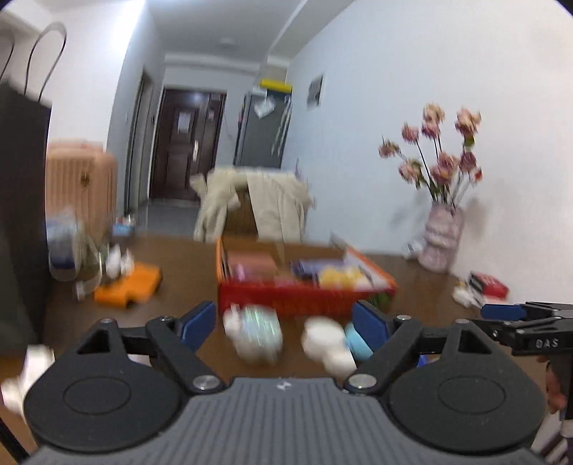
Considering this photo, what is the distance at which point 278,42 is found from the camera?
2.73 m

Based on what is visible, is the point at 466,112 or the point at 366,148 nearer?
the point at 466,112

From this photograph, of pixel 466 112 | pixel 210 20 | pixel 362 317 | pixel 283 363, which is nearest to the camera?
pixel 362 317

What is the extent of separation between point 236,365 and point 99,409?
305 millimetres

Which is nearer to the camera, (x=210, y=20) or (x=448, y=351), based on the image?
(x=448, y=351)

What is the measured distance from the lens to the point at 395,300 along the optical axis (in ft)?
1.87

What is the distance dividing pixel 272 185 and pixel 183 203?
373.4 centimetres

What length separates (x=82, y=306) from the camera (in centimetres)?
33.5

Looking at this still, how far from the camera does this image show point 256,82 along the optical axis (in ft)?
12.35

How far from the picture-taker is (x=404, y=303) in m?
0.56

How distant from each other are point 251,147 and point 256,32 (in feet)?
5.32

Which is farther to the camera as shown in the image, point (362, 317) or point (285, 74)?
point (285, 74)

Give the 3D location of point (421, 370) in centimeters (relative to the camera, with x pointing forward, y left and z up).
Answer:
(5.8, -3.6, -3.5)

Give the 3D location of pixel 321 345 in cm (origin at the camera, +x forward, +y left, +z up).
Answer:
(34.6, -5.0, -14.8)

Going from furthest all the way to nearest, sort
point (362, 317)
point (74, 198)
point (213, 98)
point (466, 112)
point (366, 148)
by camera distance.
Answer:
1. point (213, 98)
2. point (366, 148)
3. point (466, 112)
4. point (74, 198)
5. point (362, 317)

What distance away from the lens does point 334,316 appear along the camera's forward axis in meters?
0.45

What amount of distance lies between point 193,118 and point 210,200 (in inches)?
150.61

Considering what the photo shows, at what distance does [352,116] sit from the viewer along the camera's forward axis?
1.62 meters

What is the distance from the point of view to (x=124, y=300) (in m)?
0.36

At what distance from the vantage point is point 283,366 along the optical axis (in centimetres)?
32.9

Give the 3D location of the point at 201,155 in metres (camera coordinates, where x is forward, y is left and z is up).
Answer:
(4.480, 1.507, 1.493)

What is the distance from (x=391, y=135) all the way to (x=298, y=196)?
1.946 ft

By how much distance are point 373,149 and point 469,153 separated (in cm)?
79.4
